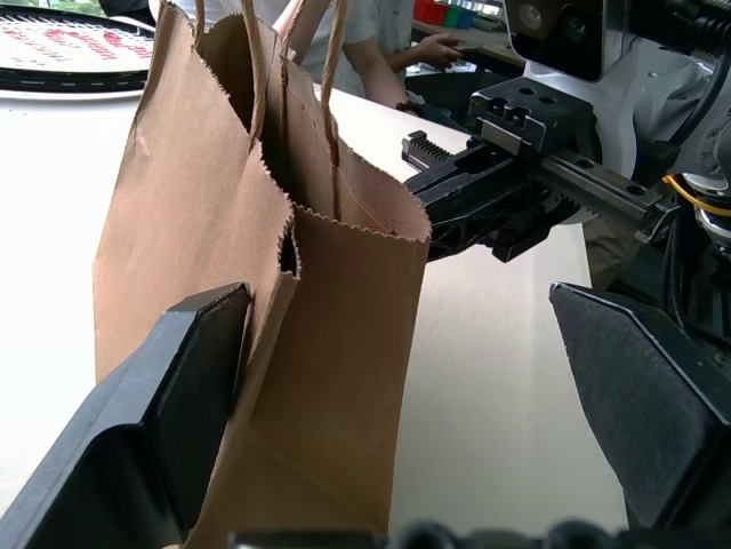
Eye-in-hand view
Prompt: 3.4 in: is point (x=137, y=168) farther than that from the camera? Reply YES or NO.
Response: YES

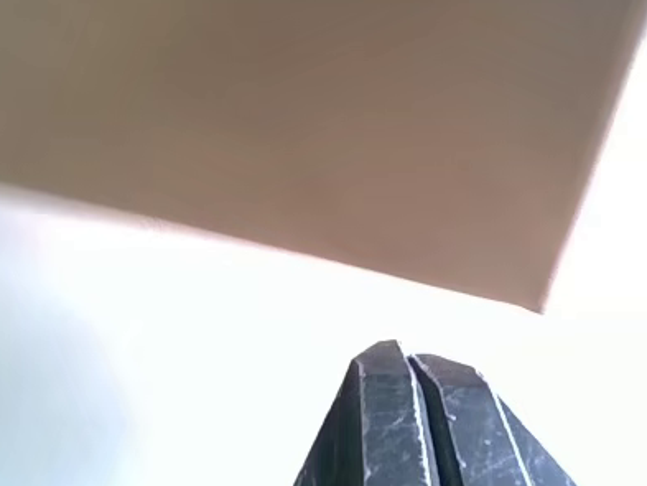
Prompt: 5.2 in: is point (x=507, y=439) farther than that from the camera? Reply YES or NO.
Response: NO

